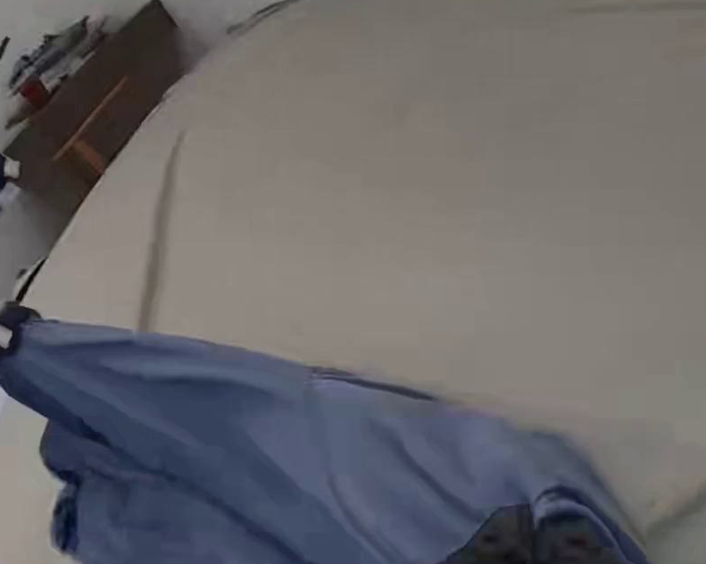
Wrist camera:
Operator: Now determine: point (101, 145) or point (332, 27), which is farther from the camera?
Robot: Point (101, 145)
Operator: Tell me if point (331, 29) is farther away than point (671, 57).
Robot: Yes
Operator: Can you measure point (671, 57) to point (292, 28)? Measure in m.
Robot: 0.970 meters
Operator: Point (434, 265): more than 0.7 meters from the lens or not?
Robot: No
